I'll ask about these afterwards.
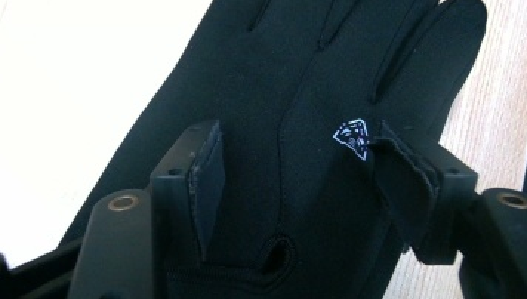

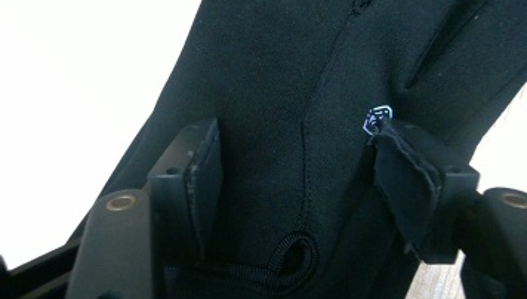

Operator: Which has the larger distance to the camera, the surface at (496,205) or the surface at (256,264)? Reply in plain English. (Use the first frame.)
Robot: Looks like the surface at (256,264).
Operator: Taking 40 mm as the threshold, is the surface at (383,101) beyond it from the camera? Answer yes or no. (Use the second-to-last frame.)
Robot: yes
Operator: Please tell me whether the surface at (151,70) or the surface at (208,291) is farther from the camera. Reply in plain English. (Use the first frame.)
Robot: That would be the surface at (151,70).
